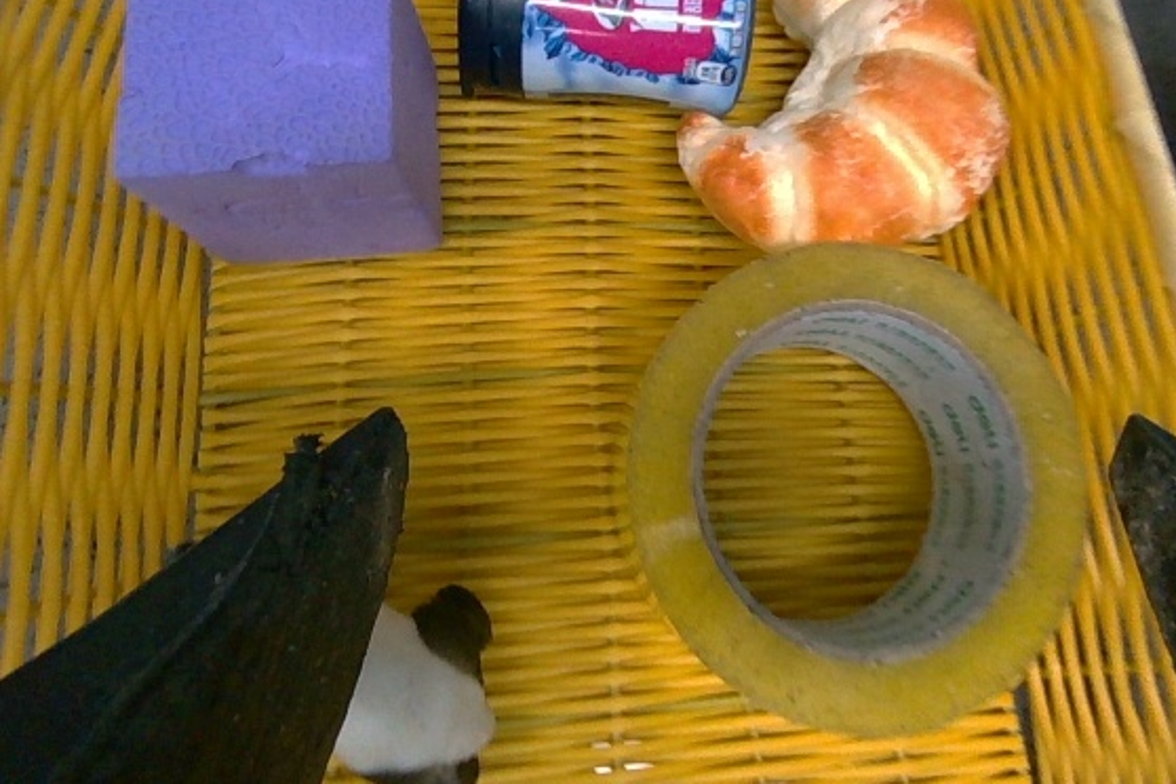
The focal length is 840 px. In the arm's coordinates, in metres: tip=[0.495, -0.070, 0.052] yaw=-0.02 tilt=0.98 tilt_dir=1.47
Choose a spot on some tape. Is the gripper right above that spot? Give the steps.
Tape: pixel (957, 631)
Spot straight below the gripper: (663, 553)
Gap right in the picture ≈ 0.067 m
Gap up in the picture ≈ -0.015 m
Picture right, in the arm's axes = (cos(yaw), sin(yaw)) = (cos(-0.02), sin(-0.02)) = (1.000, -0.020)
Picture up, in the arm's axes = (-sin(yaw), cos(yaw)) = (0.020, 1.000)
Move = gap right × picture right + gap up × picture up = 0.067 × (1.000, -0.020) + (-0.015) × (0.020, 1.000) = (0.067, -0.016) m
New position = tip + move = (0.495, -0.070) + (0.067, -0.016) = (0.562, -0.086) m
Distance to move = √(0.067² + (-0.016)²) = 0.069 m
Lined up (within 0.02 m)? 0.069 ≥ 0.02, so no
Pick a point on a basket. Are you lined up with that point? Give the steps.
Basket: pixel (165, 371)
Spot straight below the gripper: (663, 553)
Gap right in the picture ≈ -0.124 m
Gap up in the picture ≈ 0.044 m
Picture right, in the arm's axes = (cos(yaw), sin(yaw)) = (cos(-0.02), sin(-0.02)) = (1.000, -0.020)
Picture up, in the arm's axes = (-sin(yaw), cos(yaw)) = (0.020, 1.000)
Move = gap right × picture right + gap up × picture up = -0.124 × (1.000, -0.020) + 0.044 × (0.020, 1.000) = (-0.123, 0.046) m
New position = tip + move = (0.495, -0.070) + (-0.123, 0.046) = (0.372, -0.024) m
Distance to move = √((-0.123)² + 0.046²) = 0.131 m
Lined up (within 0.02 m)? 0.131 ≥ 0.02, so no
